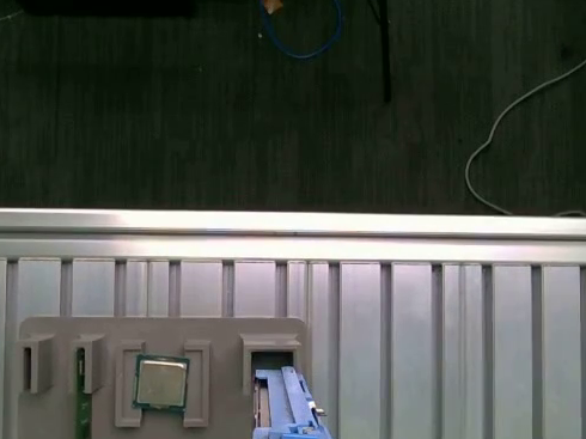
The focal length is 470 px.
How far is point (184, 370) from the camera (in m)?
0.329
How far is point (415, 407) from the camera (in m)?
0.356
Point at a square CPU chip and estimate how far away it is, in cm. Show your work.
Location: (162, 375)
Edge pixels: (158, 408), (163, 356)
Size in pixels = sqrt((163 - 158)^2 + (408 - 356)^2) = 52 px
Actual size ≈ 3.6 cm
Distance from the camera = focal length * actual size / size in pixels = 470 * 3.6 / 52 = 32.5 cm
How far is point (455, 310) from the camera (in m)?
0.361
